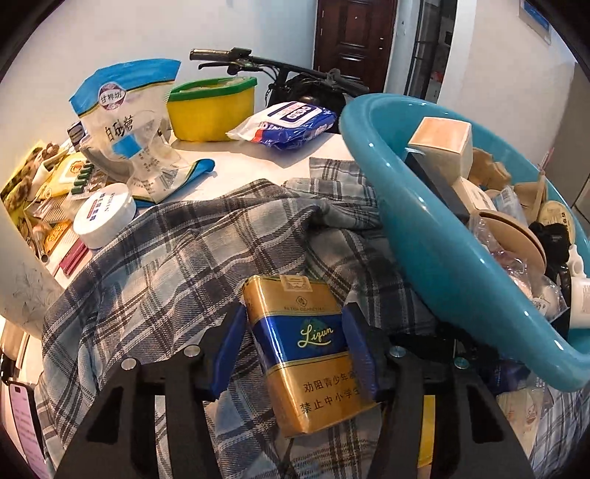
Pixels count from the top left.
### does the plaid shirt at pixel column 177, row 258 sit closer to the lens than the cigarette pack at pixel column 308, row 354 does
No.

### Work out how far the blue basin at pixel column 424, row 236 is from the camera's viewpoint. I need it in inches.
3

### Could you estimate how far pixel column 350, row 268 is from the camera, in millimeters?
164

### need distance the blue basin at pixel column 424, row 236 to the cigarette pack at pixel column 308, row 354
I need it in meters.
0.07

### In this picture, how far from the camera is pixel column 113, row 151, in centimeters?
15

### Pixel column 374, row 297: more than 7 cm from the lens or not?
Yes.

